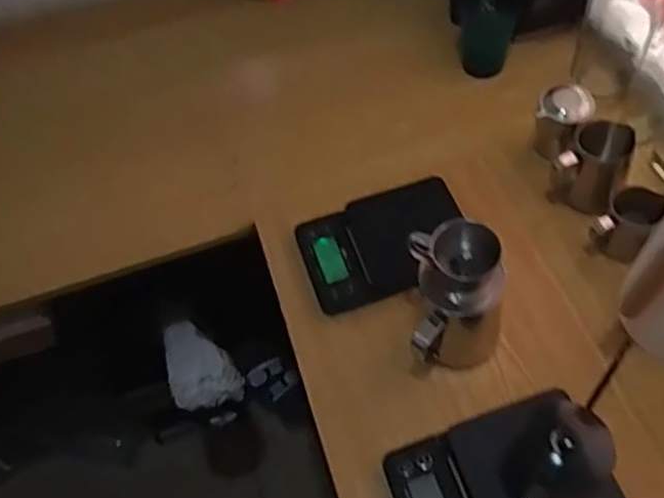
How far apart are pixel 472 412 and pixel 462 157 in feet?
1.169

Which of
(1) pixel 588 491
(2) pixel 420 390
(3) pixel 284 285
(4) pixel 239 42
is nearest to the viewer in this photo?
(1) pixel 588 491

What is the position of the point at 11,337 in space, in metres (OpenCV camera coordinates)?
(-0.404, 0.113, 0.825)

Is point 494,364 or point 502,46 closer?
point 494,364

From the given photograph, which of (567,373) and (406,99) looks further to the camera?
(406,99)

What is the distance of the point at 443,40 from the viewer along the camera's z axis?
957 millimetres

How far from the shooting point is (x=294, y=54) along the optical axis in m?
1.040

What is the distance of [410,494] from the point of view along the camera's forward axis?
1.912 ft

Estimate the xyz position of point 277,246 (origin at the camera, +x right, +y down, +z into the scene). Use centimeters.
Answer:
(-6.4, -0.3, 75.6)

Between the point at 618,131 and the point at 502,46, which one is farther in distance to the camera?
the point at 502,46

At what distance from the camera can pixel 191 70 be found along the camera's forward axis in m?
1.026

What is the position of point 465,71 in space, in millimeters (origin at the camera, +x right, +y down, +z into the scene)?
(195, -257, 888)

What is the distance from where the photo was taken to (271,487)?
1521mm

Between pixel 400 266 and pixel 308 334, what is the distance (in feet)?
0.433

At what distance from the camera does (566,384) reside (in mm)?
631

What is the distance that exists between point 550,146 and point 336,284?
1.082 ft

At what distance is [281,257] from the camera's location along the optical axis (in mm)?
746

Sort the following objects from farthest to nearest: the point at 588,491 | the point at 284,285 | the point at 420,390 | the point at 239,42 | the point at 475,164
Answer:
the point at 239,42, the point at 475,164, the point at 284,285, the point at 420,390, the point at 588,491

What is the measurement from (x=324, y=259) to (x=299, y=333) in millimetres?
91

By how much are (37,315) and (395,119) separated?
0.535m

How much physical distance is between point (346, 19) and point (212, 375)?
612mm

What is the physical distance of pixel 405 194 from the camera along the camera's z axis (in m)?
0.750

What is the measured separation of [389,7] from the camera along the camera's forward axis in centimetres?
101.3
